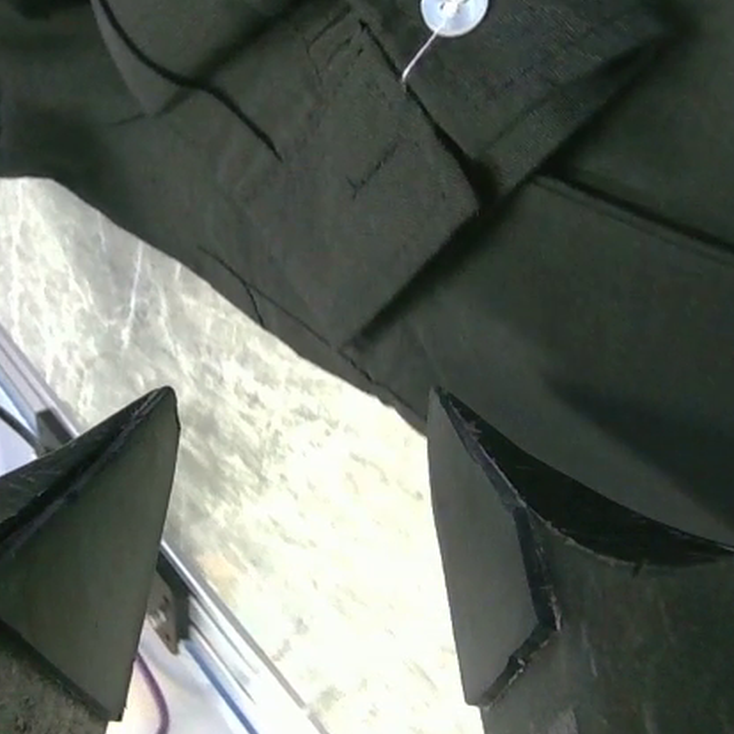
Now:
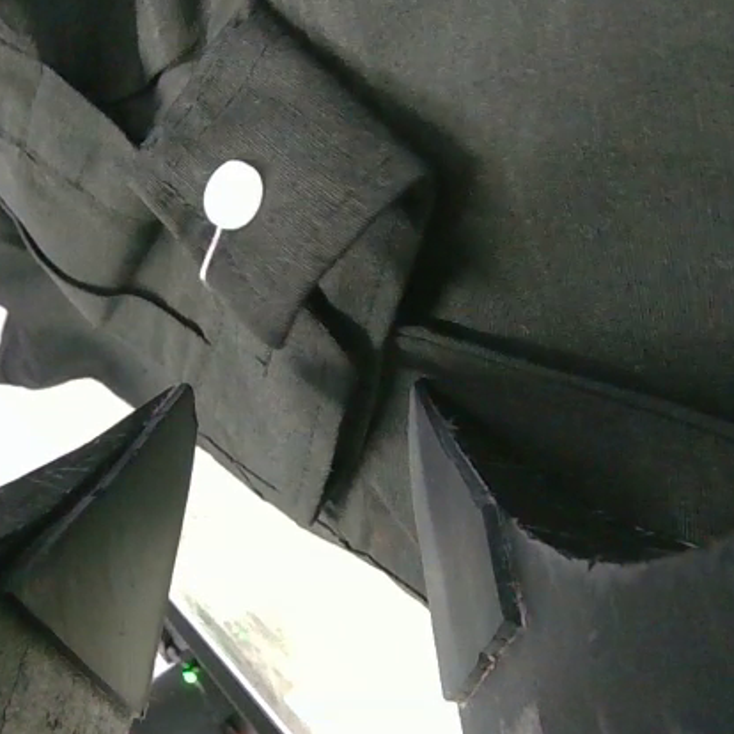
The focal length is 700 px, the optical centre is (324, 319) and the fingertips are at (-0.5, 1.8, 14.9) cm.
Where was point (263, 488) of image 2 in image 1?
[276, 315]
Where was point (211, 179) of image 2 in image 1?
out of view
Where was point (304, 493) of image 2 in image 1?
[345, 321]
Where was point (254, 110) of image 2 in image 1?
out of view
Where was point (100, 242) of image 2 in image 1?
[201, 24]
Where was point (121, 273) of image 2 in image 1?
[204, 66]
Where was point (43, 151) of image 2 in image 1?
out of view
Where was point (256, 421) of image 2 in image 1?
[315, 242]
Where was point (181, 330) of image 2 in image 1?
[251, 140]
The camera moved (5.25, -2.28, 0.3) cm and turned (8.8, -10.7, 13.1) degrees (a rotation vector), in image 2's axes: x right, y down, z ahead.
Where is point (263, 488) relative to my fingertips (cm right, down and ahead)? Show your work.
Match in image 1: (276, 315)
Lens distortion: small
With the camera's turn undone = (276, 315) rotated by (-8.8, 10.7, -13.1) degrees = (419, 419)
Parallax in x = 419 − 263 = 156 px
Pixels from centre = 419 − 324 = 95 px
Depth = (focal length × move right − pixels from centre × move ahead) ÷ parallax = (700 × 5.25 − 95 × 0.3) ÷ 156 = (3675 − 28.5) ÷ 156 = 3646.5 ÷ 156 = 23.4 cm
Right of the camera = (x − centre x) × depth ÷ focal length = (263 − 324) × 23.4 ÷ 700 = -2.0 cm
Down from the camera = (y − centre y) × depth ÷ focal length = (488 − 319) × 23.4 ÷ 700 = 5.6 cm
Offset = (right, down, depth) − fingertips = (-2.0, 5.6, 23.4) − (-0.5, 1.8, 14.9) = (-1.5, 3.8, 8.5) cm
Between the fingers? no
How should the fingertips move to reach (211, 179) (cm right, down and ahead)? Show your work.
Match in image 1: out of view, so can't triangulate
Depth ≈ 13.1 cm
Right of the camera = (x − centre x) × depth ÷ focal length = (211 − 324) × 13.1 ÷ 700 = -2.1 cm
Down from the camera = (y − centre y) × depth ÷ focal length = (179 − 319) × 13.1 ÷ 700 = -2.6 cm
Offset = (right, down, depth) − fingertips = (-2.1, -2.6, 13.1) − (-0.5, 1.8, 14.9) = (-1.6, -4.4, -1.8) cm
Between the fingers? no
